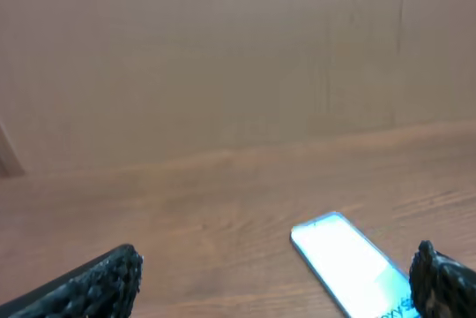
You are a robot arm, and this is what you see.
- What forward distance along the gripper's axis separates the fingertips from the phone? Answer in a sentence.
- Counting only the direction the gripper points, the phone is ahead of the jaw tips by 0.134 m.
- In the photo, does the phone appear to the left of the hand? True or false?
- false
